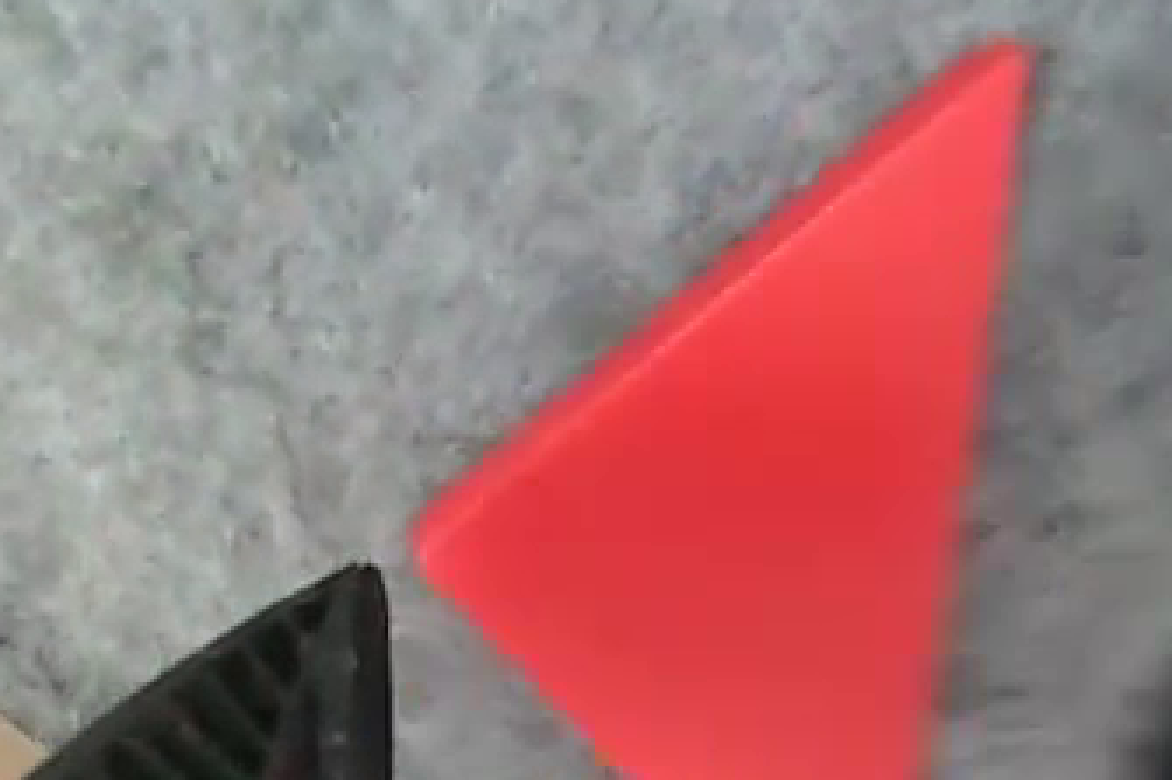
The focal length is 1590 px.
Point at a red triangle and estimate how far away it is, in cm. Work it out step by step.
Location: (704, 547)
Opposite edges: (490, 458), (953, 532)
Size in pixels = √((953 − 490)² + (532 − 458)²) = 469 px
True size ≈ 4.7 cm
Depth = focal length × true size / size in pixels = 1590 × 4.7 / 469 = 15.9 cm
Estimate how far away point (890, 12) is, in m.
0.145
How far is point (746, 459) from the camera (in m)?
0.153
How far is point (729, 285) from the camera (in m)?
0.147
